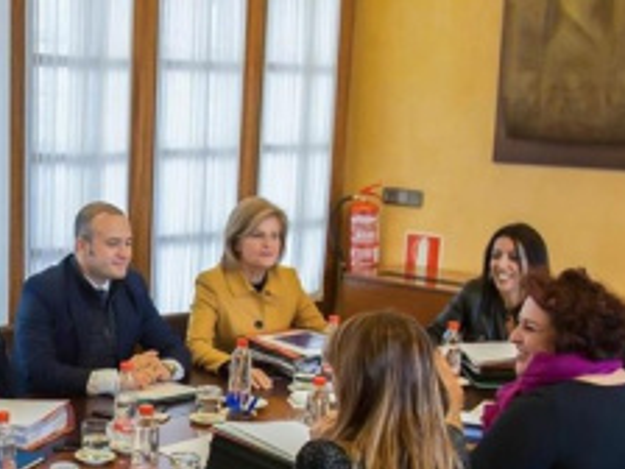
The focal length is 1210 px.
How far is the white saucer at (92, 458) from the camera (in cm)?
270.1
